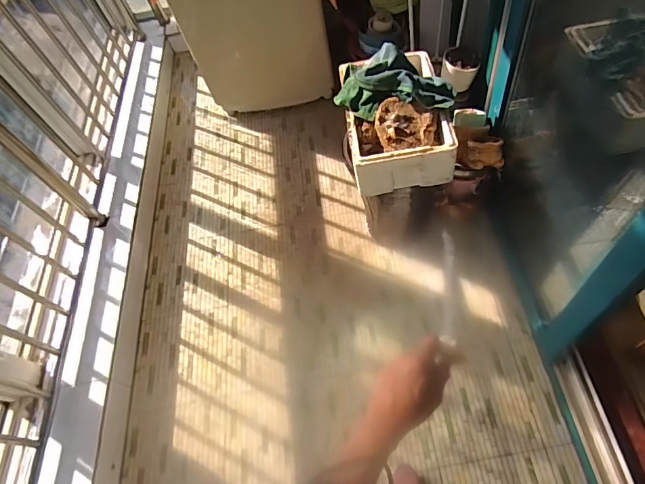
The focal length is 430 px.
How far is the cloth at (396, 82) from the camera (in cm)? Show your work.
Endpoints: (334, 96), (455, 96)
Actual span ≈ 32.1 cm
Span in pixels = 455 − 334 = 121 px
Distance = focal length × actual span / span in pixels = 430 × 32.1 / 121 = 114.1 cm
